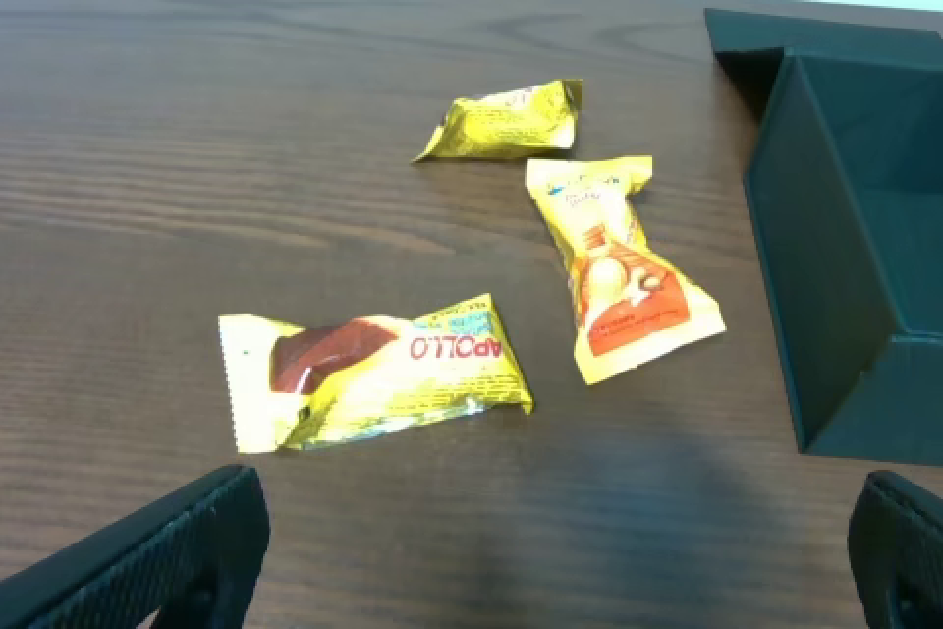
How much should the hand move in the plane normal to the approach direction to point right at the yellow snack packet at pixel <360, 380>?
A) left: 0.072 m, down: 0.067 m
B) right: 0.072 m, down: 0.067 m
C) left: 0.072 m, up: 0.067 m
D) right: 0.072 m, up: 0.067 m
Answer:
A
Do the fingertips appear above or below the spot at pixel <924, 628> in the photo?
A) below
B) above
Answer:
B
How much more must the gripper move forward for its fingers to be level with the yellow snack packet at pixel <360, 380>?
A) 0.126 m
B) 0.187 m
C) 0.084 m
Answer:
A
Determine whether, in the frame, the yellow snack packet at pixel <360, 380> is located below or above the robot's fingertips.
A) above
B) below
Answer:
A
